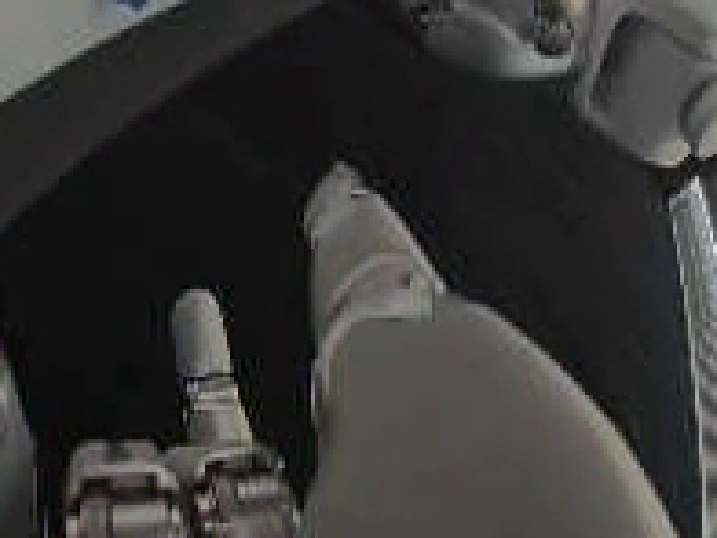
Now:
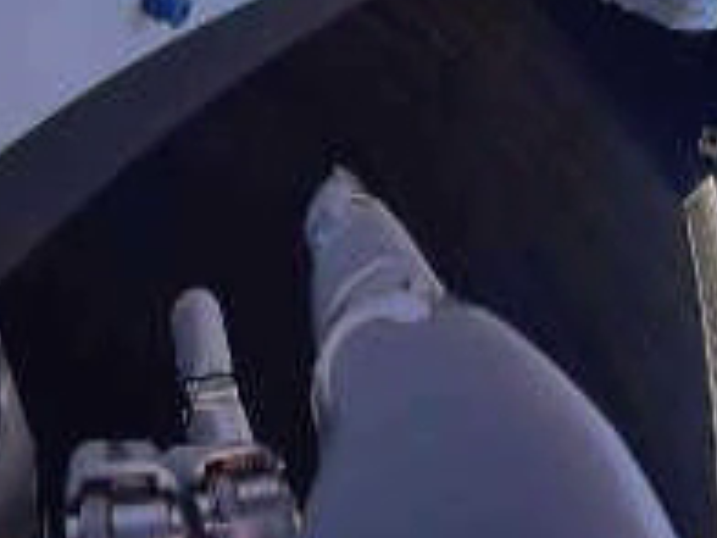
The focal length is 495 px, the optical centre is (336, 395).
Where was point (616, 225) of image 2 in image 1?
[600, 221]
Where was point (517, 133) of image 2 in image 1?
[501, 128]
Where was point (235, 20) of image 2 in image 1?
[202, 4]
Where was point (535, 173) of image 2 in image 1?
[519, 168]
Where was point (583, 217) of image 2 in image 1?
[566, 213]
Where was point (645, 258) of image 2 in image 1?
[629, 254]
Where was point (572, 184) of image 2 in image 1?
[556, 180]
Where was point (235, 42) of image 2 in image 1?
[206, 27]
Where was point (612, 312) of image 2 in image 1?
[595, 308]
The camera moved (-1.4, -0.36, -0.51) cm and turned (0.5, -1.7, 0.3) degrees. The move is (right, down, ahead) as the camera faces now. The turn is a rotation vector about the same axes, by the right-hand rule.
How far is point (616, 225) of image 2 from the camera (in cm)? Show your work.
Same point in image 1: (600, 221)
Lens distortion: too large to triangulate
Depth by eye ≈ 173.3 cm
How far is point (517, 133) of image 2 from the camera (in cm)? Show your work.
Same point in image 1: (501, 128)
Lens distortion: too large to triangulate
Depth by eye ≈ 155.2 cm
